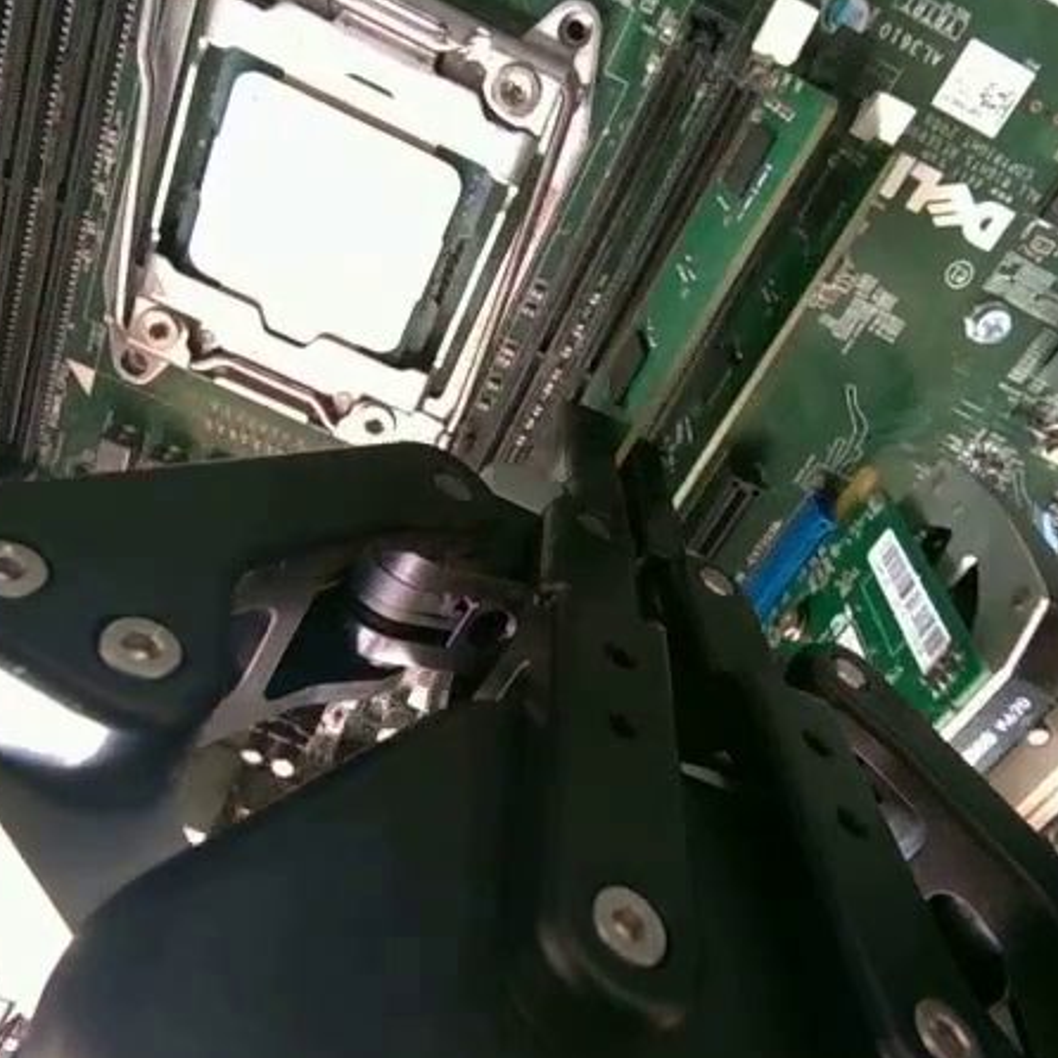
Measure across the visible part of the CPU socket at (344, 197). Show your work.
True size ≈ 7.4 cm
Endpoints: (149, 159), (547, 237)
Size in the image = √((547 - 149)² + (237 - 159)²) = 406 px
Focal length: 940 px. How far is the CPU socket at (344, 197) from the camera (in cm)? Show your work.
Depth = focal length × true size / size in the image = 940 × 7.4 / 406 = 17.1 cm
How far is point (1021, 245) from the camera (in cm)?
17.0
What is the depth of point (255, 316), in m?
0.182
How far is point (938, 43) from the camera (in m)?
0.156
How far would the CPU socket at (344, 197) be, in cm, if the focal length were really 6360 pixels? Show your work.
Depth = focal length × true size / size in the image = 6360 × 7.4 / 406 = 115.9 cm
